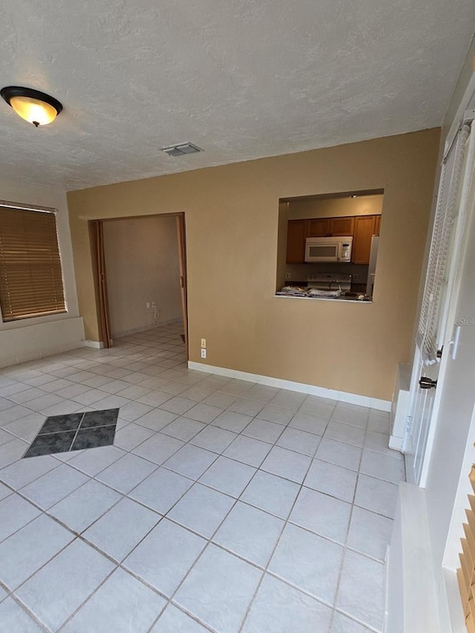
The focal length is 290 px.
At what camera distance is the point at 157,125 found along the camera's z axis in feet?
7.31

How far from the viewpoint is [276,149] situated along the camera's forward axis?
107 inches

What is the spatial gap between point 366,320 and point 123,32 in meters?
2.59

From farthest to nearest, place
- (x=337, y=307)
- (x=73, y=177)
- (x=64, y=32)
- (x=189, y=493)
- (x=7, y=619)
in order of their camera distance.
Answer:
(x=73, y=177), (x=337, y=307), (x=189, y=493), (x=64, y=32), (x=7, y=619)

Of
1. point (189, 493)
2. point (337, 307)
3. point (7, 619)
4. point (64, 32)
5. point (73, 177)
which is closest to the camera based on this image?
point (7, 619)

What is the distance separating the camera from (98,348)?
460 cm

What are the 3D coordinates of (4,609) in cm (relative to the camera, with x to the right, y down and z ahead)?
(-94, 118, 112)

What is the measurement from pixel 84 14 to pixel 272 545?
2581mm

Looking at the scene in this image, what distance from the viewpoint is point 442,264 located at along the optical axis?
4.78 ft

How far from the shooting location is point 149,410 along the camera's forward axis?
2.69m

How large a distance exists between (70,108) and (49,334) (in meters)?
3.23

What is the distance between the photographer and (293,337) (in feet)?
10.1

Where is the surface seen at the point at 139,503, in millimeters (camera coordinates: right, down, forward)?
(-571, 1091, 1645)

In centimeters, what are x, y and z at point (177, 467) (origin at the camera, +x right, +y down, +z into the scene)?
(-41, 104, 195)

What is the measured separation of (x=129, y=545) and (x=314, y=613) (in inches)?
34.7

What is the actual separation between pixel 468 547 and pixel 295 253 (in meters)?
4.56

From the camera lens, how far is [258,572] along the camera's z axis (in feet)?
4.21

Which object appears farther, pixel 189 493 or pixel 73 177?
pixel 73 177

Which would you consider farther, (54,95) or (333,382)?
(333,382)

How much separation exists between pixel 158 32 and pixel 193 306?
2.58m

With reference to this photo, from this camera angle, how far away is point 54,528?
1475mm

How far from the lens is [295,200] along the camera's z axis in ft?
10.0

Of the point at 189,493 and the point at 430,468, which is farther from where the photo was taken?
the point at 189,493
